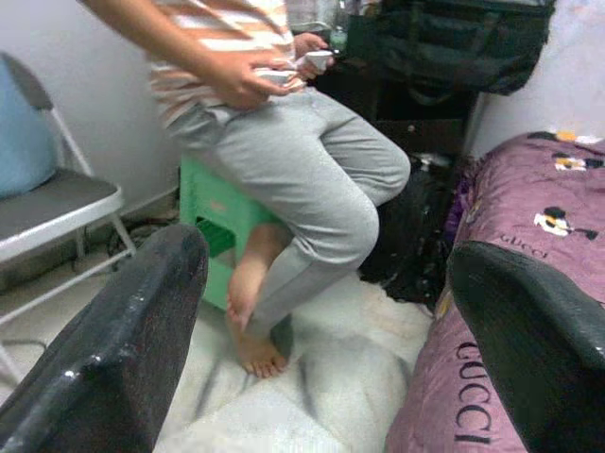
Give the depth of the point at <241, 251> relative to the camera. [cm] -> It's roughly 88.6 centimeters from the lens.
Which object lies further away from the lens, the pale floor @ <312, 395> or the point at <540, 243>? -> Farther: the pale floor @ <312, 395>
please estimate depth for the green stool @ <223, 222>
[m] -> About 0.913 meters.
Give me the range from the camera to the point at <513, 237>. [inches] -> 31.1 inches.
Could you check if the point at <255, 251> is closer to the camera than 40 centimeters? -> No
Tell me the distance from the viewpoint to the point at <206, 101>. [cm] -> Looks like 71.1 centimeters.
